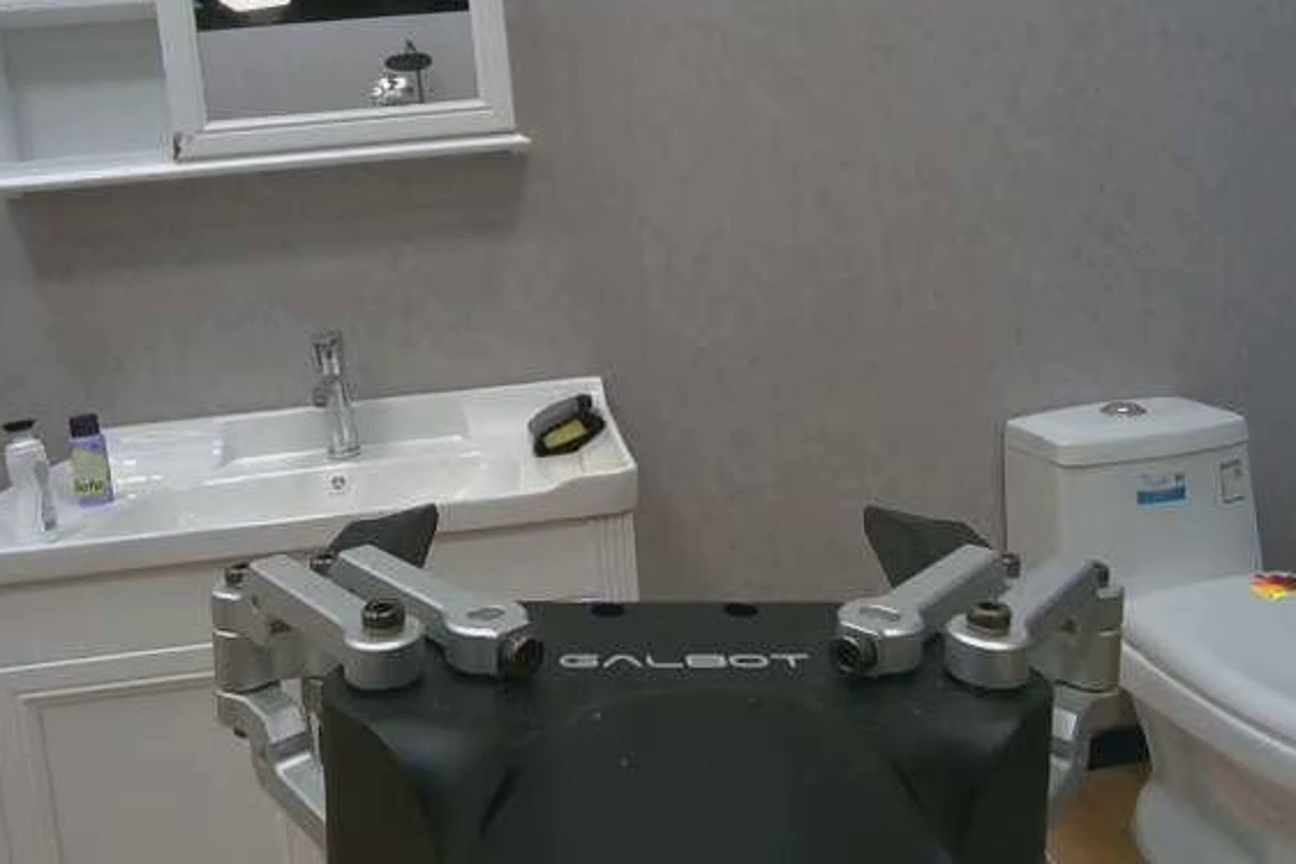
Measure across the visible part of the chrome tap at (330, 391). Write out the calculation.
True size ≈ 19.3 cm
Opposite edges: (321, 333), (342, 458)
Apparent size = √((342 − 321)² + (458 − 333)²) = 127 px
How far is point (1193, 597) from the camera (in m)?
1.359
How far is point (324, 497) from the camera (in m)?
1.299
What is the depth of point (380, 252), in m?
1.399
